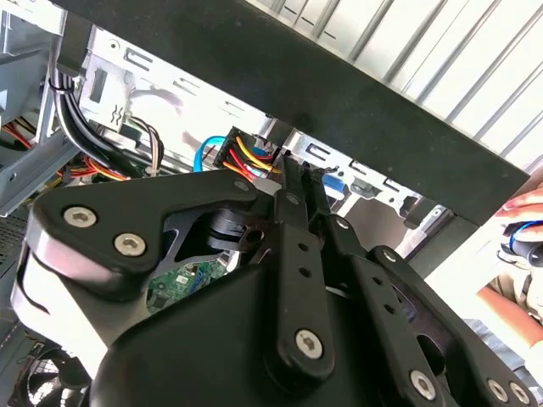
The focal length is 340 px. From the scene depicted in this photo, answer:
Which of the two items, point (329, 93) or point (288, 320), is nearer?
point (288, 320)

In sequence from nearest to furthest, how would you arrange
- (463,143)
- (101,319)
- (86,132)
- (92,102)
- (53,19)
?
(101,319) → (53,19) → (463,143) → (86,132) → (92,102)

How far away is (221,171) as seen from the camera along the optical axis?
115 millimetres

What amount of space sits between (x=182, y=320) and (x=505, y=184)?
17.8cm

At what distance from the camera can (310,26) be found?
0.931ft

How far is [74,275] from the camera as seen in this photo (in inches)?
2.65

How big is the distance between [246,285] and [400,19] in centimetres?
29.5

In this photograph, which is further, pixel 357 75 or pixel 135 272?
pixel 357 75

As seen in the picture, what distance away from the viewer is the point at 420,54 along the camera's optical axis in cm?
30.0

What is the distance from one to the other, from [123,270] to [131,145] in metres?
0.297

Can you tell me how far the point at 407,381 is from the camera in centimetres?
6.4

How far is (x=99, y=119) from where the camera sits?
0.877ft

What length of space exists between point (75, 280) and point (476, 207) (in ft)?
0.614

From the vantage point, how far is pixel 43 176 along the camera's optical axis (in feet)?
0.800

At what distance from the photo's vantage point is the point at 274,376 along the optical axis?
0.061 metres

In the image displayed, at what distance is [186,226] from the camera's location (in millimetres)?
97

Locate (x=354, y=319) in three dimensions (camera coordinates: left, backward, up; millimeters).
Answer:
(-21, -85, -30)

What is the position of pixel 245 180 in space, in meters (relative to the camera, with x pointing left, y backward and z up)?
(0.009, -0.118, 0.008)

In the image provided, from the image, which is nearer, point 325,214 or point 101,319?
point 101,319

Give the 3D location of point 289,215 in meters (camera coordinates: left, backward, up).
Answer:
(-0.006, -0.110, -0.005)

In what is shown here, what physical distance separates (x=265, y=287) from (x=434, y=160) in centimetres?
12.3

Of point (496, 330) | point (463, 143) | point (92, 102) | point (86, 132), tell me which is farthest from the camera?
point (496, 330)

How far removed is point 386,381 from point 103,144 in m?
0.227
